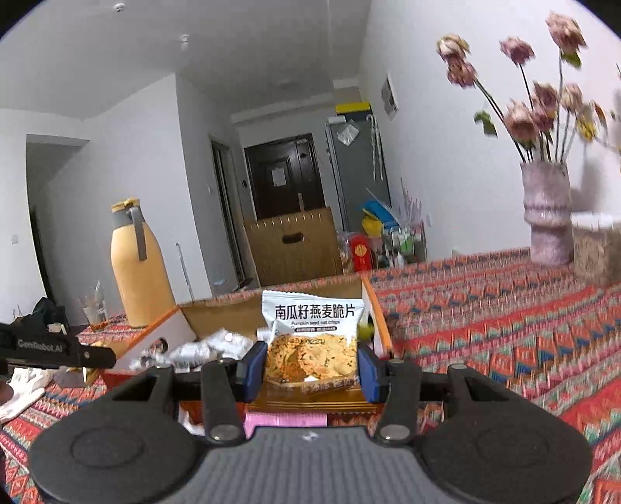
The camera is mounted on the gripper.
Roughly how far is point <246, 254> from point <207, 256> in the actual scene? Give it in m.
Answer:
1.39 m
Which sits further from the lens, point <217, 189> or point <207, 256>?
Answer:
point <217, 189>
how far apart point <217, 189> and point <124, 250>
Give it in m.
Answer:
3.15 m
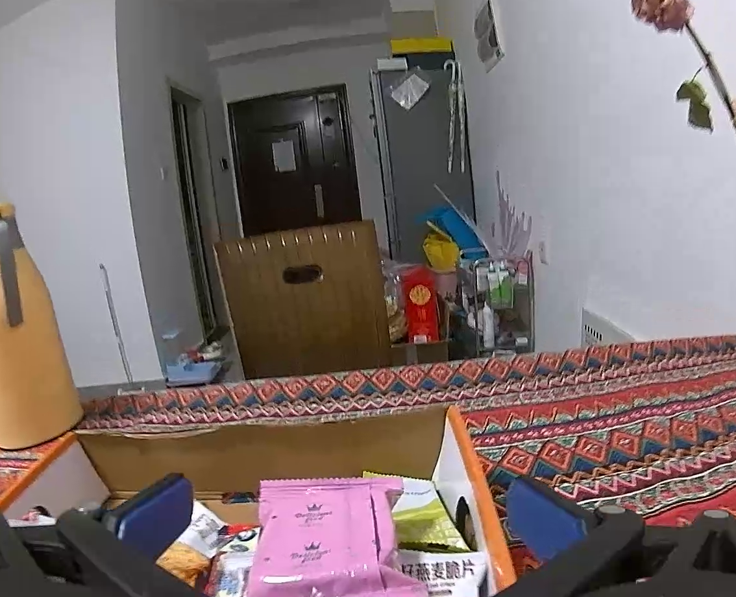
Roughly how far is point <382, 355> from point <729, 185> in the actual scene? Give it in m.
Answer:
0.89 m
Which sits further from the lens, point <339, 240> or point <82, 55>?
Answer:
point <82, 55>
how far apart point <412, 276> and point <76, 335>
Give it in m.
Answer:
2.15 m
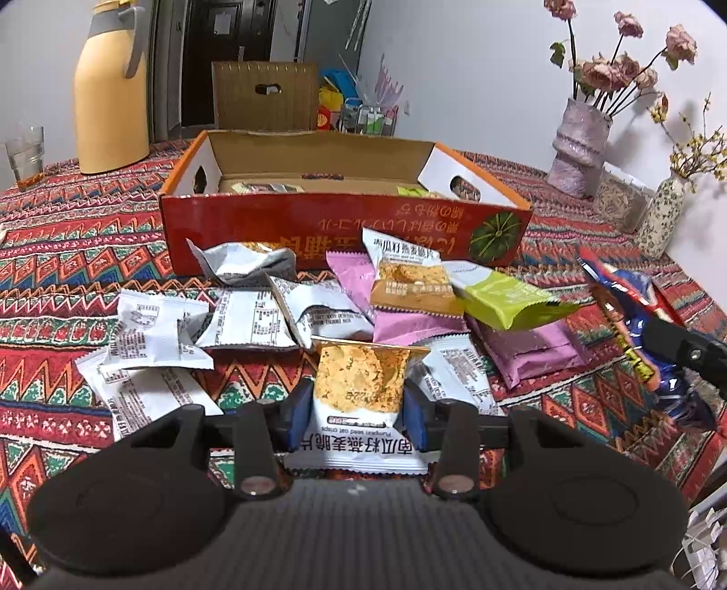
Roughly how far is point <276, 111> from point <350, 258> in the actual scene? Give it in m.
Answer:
1.04 m
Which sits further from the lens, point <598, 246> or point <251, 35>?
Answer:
point <251, 35>
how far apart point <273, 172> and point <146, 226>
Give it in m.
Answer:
0.19 m
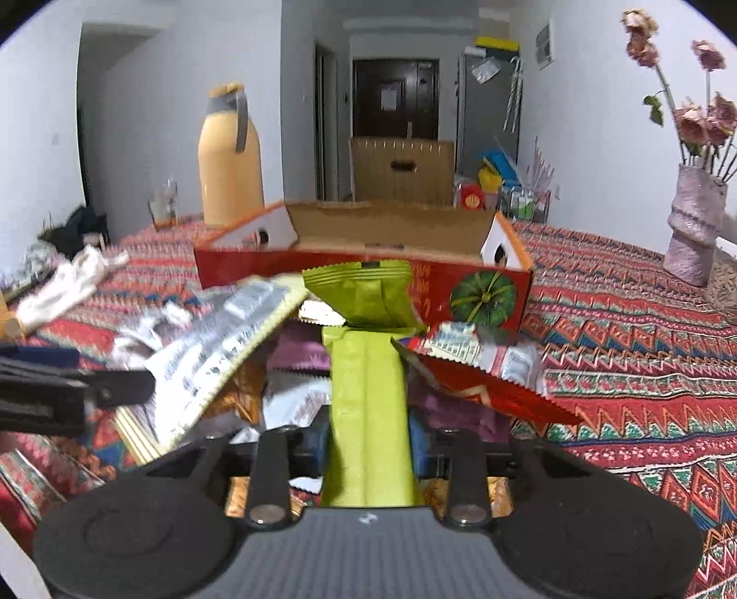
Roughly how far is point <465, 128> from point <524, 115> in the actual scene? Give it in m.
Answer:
0.56 m
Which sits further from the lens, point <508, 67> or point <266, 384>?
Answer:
point <508, 67>
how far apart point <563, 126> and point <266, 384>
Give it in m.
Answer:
2.07 m
